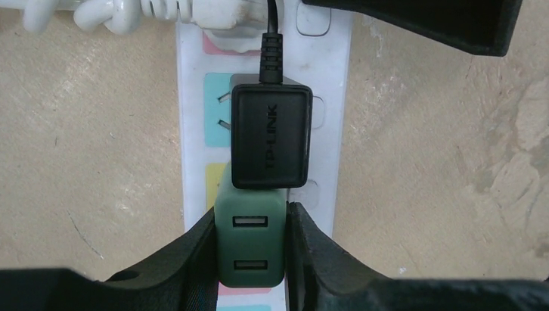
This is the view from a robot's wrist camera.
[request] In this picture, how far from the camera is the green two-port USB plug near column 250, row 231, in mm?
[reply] 117 millimeters.
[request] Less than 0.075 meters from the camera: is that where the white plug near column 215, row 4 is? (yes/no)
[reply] No.
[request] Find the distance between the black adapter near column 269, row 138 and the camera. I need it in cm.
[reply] 10.7 centimeters.
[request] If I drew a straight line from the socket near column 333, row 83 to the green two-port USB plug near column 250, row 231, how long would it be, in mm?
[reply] 80 millimeters.
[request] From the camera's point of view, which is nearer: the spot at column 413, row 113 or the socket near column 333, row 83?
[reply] The socket near column 333, row 83.
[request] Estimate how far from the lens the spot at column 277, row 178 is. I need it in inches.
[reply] 4.4 inches.
